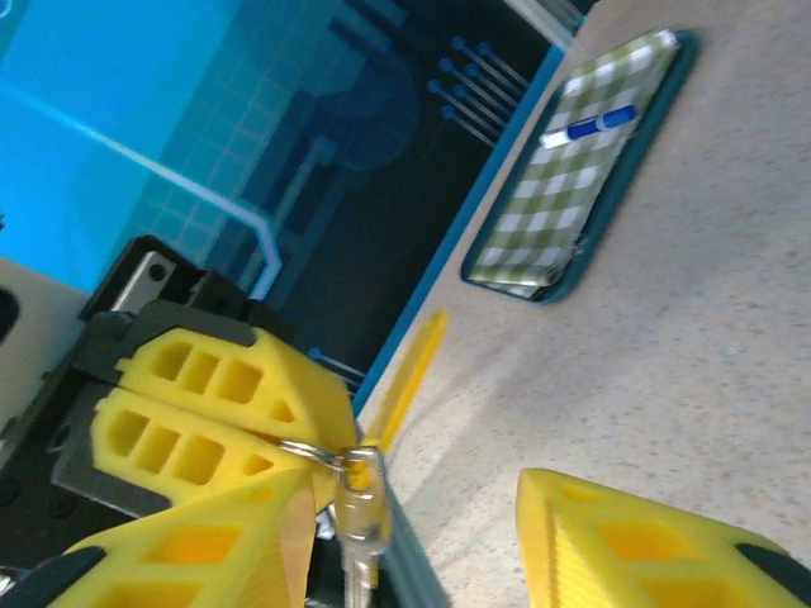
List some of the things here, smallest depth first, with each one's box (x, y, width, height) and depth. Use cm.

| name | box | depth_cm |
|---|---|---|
| green tray | [460, 30, 239, 274] | 47.3 |
| blue marker | [541, 105, 96, 43] | 50.3 |
| green checkered cloth | [468, 30, 211, 269] | 54.8 |

